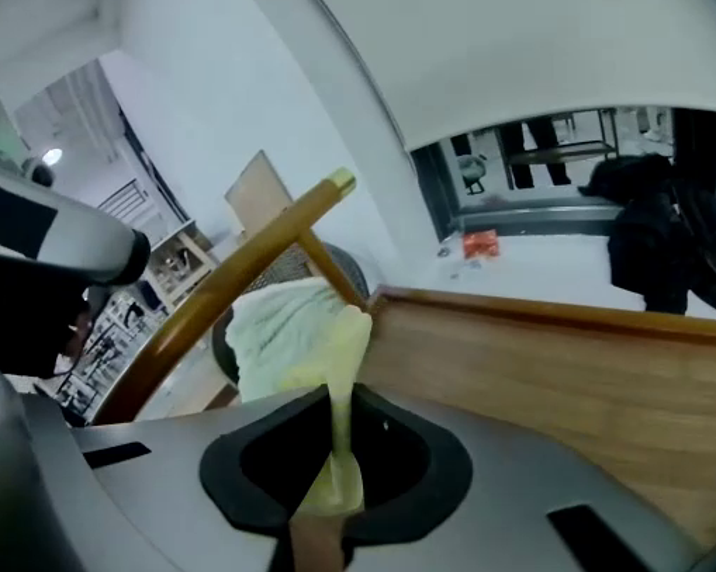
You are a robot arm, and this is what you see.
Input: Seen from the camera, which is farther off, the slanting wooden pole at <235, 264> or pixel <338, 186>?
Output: pixel <338, 186>
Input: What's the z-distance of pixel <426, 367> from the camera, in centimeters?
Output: 15.7
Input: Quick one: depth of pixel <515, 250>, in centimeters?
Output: 56.8
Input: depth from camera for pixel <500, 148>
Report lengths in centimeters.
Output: 102.9
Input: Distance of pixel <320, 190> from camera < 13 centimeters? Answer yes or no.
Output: No.
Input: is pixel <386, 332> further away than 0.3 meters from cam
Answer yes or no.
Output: No.
